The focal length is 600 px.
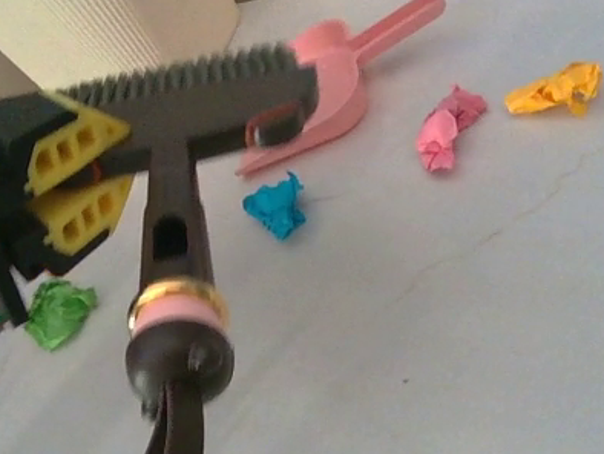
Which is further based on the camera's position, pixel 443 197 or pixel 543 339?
pixel 443 197

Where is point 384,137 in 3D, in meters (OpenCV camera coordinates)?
(0.063, -0.070, 0.492)

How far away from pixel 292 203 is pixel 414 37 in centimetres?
20.0

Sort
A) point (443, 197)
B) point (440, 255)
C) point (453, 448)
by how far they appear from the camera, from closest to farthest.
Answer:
point (453, 448)
point (440, 255)
point (443, 197)

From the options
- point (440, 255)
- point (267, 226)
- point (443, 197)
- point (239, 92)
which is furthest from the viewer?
point (267, 226)

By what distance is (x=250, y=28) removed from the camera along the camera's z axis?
2.250 feet

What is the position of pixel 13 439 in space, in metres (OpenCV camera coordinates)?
(-0.238, 0.175, 0.461)

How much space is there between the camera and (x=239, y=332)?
0.432m

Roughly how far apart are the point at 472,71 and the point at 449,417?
280 millimetres

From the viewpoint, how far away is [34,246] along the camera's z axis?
0.238m

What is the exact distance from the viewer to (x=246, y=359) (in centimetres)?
41.5

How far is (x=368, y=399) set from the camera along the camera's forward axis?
36.2 centimetres

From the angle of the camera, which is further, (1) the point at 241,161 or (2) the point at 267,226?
(1) the point at 241,161

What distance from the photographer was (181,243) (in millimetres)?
200

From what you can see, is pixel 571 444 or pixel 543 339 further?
pixel 543 339

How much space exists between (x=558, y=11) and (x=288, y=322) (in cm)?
31.6

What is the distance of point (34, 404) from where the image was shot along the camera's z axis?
47.5 centimetres

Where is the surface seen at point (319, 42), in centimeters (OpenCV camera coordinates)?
(1.4, -16.7, 56.8)

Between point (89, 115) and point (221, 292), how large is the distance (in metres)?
0.238

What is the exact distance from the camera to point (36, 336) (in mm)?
507

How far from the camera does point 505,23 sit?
0.512 metres

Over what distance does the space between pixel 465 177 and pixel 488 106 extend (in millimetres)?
66

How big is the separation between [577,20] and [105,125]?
379 millimetres
